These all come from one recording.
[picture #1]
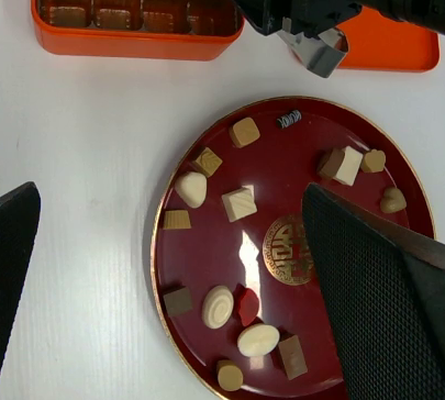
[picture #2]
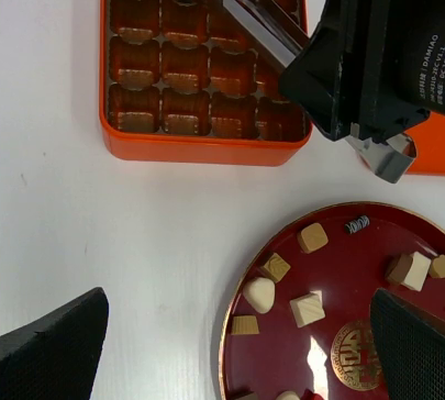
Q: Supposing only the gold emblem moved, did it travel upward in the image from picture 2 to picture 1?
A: yes
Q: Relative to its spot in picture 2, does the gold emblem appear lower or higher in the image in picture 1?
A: higher
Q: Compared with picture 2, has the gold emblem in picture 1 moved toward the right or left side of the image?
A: left
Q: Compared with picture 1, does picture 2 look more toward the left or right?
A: left
